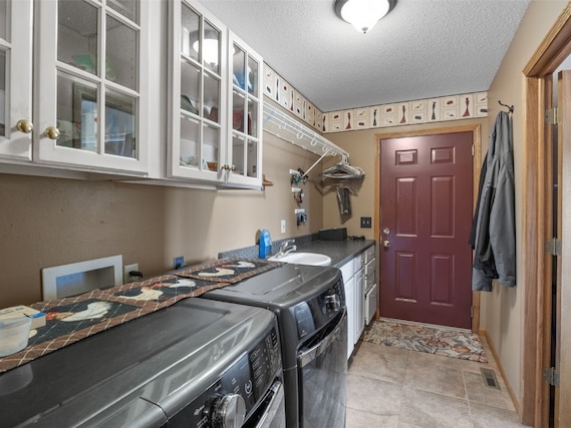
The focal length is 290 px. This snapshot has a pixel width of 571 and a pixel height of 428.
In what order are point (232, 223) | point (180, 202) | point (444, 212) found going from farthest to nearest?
point (444, 212), point (232, 223), point (180, 202)

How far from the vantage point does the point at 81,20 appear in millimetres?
899

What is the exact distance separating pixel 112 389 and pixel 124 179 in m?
0.88

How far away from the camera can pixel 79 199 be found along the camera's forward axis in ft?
3.84

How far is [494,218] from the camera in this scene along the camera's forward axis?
6.19 ft

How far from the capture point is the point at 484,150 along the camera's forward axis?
9.21 feet

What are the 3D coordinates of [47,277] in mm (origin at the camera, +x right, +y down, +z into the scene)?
(-837, 223, 1070)

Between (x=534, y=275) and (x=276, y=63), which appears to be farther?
(x=276, y=63)

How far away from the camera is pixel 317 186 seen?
11.3ft

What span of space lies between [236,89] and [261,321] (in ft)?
3.81

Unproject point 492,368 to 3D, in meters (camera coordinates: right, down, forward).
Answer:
(1.61, 1.20, 2.24)

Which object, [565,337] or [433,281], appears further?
[433,281]

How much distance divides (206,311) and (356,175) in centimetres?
259

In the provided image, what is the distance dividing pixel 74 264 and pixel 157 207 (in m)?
0.43

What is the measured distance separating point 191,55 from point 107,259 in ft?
3.01

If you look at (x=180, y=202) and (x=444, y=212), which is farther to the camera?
(x=444, y=212)

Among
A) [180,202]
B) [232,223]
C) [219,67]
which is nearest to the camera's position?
[219,67]

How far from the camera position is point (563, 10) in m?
1.22

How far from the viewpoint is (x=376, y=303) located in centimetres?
322

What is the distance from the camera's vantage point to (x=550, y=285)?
62.9 inches

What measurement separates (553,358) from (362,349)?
1.33 m

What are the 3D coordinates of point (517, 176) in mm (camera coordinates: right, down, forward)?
(1476, -237, 1818)

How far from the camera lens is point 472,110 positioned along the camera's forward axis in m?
2.87
